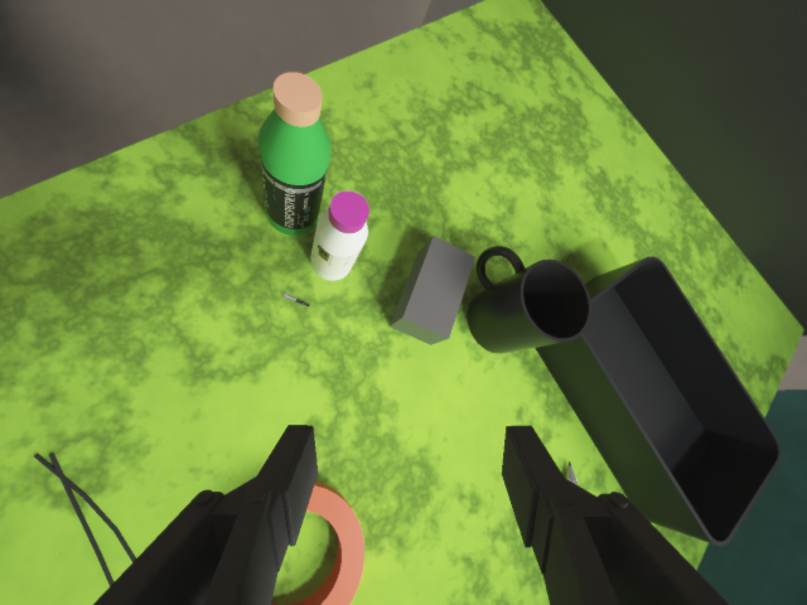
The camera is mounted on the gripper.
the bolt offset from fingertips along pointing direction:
9 inches
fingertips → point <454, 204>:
14 inches
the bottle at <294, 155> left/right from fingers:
3 inches to the left
